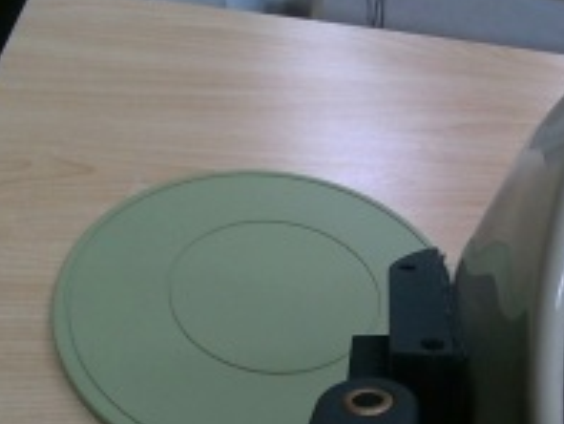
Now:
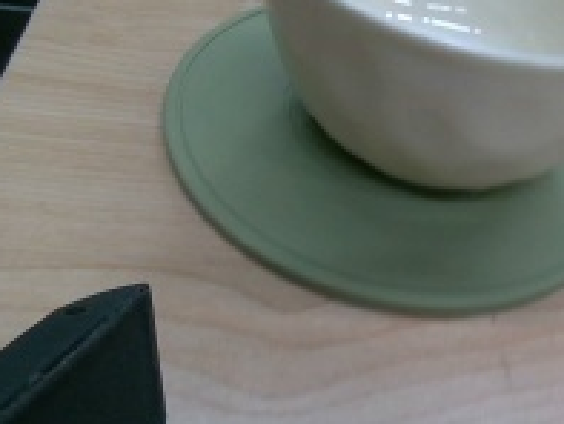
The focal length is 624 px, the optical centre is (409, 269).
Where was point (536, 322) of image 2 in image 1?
out of view
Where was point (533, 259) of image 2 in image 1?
hidden
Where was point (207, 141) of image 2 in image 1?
[91, 335]
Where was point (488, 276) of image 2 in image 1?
out of view
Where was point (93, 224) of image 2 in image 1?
out of view
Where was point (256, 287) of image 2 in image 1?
out of view
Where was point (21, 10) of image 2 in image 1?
out of view
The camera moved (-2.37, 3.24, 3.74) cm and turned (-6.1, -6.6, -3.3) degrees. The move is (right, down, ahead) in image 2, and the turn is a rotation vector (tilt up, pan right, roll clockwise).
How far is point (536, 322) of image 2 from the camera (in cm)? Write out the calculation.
Same point in image 1: out of view, so can't triangulate
Depth by eye ≈ 17.6 cm
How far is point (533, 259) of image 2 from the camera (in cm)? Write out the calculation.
Same point in image 1: hidden, so can't triangulate
Depth by eye ≈ 18.5 cm
